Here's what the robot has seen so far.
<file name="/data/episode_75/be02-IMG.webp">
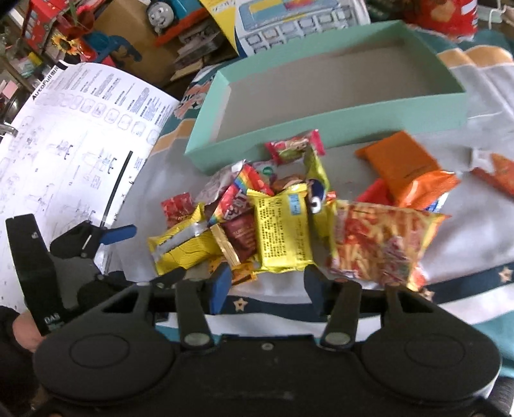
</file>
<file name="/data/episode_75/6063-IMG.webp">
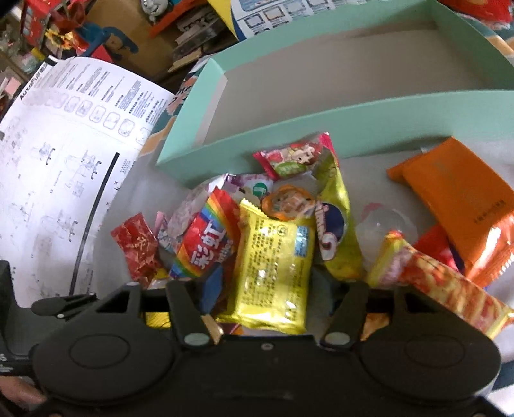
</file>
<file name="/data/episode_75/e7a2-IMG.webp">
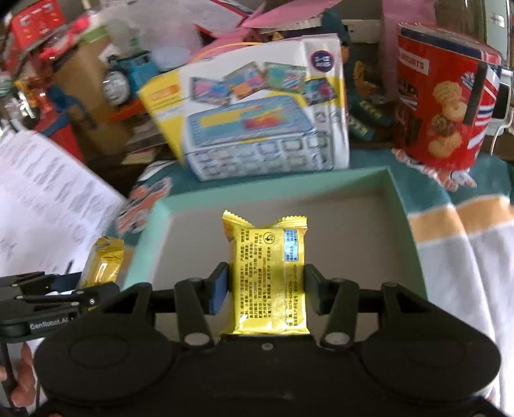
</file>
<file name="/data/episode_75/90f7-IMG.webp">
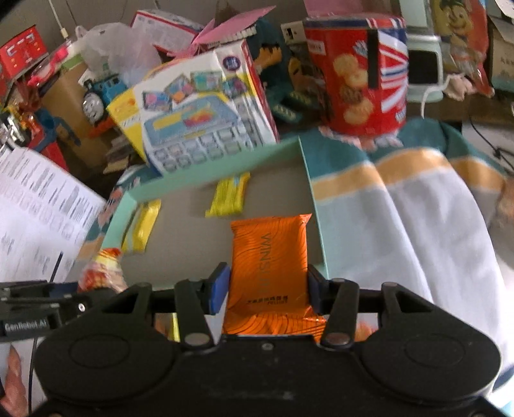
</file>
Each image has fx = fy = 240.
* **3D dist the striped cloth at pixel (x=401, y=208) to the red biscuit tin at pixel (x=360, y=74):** 223 mm
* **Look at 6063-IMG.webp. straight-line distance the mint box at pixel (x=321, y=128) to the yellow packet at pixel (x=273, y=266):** 109 mm
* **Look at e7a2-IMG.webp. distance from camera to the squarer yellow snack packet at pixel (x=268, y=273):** 131 mm
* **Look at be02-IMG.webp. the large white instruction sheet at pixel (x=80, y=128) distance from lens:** 417 mm
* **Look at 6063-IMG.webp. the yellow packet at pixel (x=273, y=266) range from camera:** 154 mm
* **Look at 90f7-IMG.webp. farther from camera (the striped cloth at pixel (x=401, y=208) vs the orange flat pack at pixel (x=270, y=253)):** The striped cloth
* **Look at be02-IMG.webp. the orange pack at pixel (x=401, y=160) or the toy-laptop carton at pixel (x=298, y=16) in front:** The orange pack
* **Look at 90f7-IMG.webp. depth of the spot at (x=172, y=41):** 614 mm
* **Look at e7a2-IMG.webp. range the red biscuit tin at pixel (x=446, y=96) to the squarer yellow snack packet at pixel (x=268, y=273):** 339 mm
